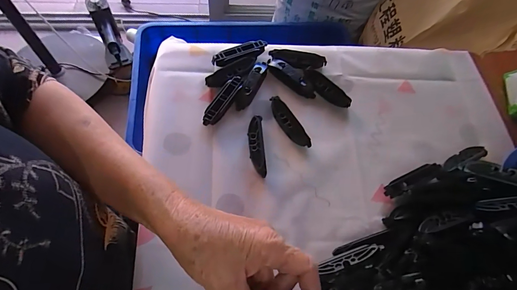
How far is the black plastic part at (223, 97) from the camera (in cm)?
41.3
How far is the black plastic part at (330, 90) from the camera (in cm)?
43.8
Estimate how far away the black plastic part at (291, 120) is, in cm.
40.7
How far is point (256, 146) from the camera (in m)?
0.380
